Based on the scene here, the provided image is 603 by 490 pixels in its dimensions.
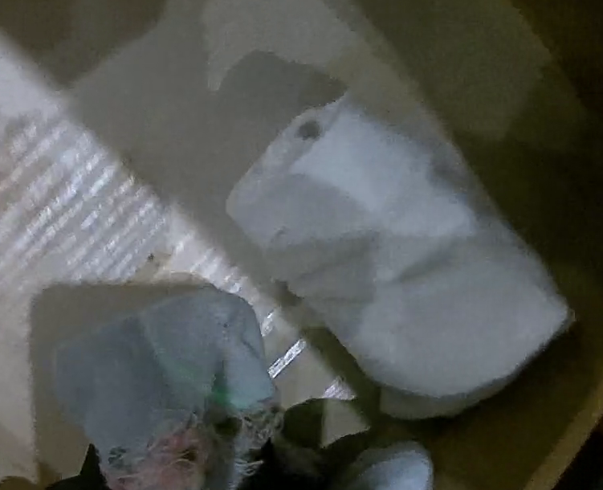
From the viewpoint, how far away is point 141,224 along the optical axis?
15.4 centimetres

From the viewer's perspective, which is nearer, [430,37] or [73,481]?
[73,481]

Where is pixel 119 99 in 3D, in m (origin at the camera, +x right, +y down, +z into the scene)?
(-0.059, -0.051, 0.154)

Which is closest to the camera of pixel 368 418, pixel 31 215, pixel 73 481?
pixel 73 481

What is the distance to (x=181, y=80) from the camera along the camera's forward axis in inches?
6.34

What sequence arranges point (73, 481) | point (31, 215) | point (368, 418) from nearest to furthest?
point (73, 481), point (31, 215), point (368, 418)

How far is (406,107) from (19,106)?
14.3 centimetres

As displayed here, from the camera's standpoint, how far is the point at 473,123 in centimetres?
20.1

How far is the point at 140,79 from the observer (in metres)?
0.156

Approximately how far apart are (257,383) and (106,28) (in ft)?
0.433

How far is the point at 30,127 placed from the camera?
5.64 inches

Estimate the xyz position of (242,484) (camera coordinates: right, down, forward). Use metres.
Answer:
(-0.010, 0.048, 0.091)

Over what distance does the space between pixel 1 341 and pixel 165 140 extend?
0.087 metres

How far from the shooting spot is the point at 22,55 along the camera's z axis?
0.143 m

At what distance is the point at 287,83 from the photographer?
17.4 centimetres

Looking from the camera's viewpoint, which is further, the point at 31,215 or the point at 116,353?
the point at 31,215

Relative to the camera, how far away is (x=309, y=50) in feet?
0.583

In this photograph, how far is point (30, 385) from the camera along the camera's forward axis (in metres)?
0.138

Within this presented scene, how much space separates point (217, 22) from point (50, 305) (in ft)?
0.380

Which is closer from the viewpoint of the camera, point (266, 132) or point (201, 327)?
point (201, 327)

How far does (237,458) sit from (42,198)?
106 millimetres

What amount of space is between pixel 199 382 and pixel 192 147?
91mm

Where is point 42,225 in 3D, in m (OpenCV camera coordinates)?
(-0.082, -0.008, 0.143)
